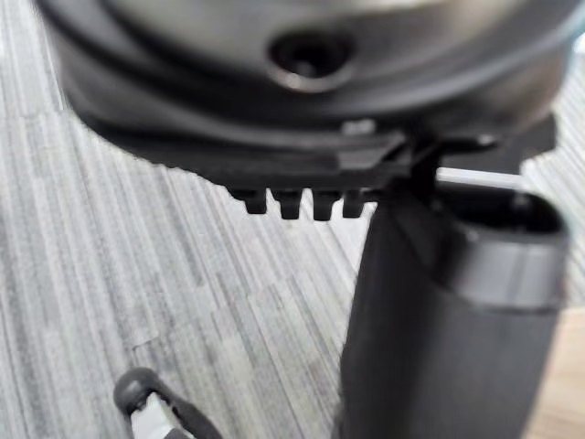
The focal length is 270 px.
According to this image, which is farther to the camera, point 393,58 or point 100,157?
point 100,157

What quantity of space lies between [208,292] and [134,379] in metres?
0.152

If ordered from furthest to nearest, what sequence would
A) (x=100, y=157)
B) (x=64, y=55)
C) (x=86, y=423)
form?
(x=100, y=157) > (x=86, y=423) > (x=64, y=55)

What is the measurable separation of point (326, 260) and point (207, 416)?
324 mm

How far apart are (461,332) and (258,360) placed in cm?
46.1

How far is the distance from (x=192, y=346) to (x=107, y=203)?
0.922 feet

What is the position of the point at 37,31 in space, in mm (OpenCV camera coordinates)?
(-542, -417, 529)

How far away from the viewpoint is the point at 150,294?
438 mm

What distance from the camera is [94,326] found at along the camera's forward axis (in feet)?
1.322

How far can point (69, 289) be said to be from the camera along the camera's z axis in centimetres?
40.9

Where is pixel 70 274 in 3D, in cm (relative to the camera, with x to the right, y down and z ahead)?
(-35.8, 5.8, 41.6)

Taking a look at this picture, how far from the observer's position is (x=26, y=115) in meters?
0.470

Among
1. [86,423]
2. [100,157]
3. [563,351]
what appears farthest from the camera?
[100,157]

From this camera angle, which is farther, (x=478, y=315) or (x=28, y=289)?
(x=28, y=289)

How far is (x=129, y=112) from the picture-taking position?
0.045 meters

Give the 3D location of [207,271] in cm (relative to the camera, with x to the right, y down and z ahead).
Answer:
(-17.1, 6.0, 47.4)

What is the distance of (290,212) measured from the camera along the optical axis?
0.431ft

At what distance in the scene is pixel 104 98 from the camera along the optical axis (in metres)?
0.044

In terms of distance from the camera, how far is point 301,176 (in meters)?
0.061

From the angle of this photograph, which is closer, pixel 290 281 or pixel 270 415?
pixel 270 415

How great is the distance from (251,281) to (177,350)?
0.154m

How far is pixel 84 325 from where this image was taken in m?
0.400

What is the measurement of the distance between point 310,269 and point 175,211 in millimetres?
272
